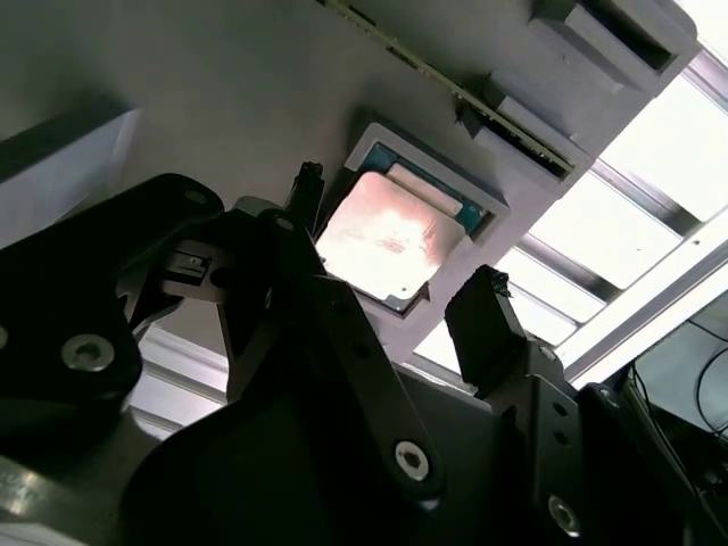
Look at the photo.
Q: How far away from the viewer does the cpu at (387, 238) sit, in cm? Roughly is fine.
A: 16cm.
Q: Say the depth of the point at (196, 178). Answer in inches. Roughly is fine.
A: 6in.
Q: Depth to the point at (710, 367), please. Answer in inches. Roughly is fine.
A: 47in.
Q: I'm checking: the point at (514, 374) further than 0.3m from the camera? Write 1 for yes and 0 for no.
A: 0
